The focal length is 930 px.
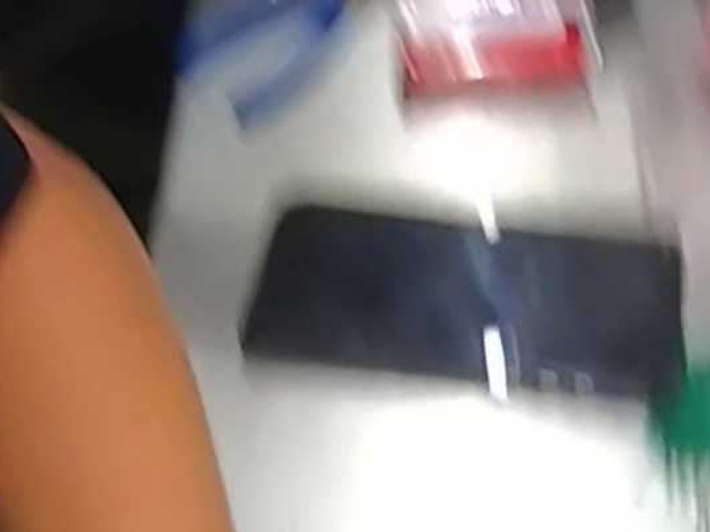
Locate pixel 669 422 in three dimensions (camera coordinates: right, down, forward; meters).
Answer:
(0.112, 0.056, 0.328)

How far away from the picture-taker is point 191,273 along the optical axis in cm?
37.7

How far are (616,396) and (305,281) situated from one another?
12.8cm

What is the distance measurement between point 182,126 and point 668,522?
0.869 feet

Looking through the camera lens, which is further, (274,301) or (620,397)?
(274,301)

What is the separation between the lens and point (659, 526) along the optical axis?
0.32m

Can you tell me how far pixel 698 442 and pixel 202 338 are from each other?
188mm

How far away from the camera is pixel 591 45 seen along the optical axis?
0.41 meters

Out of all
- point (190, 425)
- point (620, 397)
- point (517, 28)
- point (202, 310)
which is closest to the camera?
point (190, 425)

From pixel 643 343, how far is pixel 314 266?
0.430ft

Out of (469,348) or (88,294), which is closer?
(88,294)

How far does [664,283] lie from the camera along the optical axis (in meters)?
0.35

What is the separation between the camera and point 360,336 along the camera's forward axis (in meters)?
0.36

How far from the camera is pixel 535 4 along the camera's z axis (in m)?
0.40

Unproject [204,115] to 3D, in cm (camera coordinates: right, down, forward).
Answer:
(-7.0, -7.0, 43.2)

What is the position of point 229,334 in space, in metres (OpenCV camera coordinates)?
(-0.049, 0.027, 0.365)

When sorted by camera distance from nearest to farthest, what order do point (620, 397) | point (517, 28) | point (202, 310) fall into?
point (620, 397) < point (202, 310) < point (517, 28)

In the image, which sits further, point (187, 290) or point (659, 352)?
point (187, 290)

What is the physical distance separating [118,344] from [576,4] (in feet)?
0.79

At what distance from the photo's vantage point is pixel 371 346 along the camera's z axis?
35.9 centimetres

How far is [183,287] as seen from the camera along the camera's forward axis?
0.37 m

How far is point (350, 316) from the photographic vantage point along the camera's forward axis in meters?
0.37
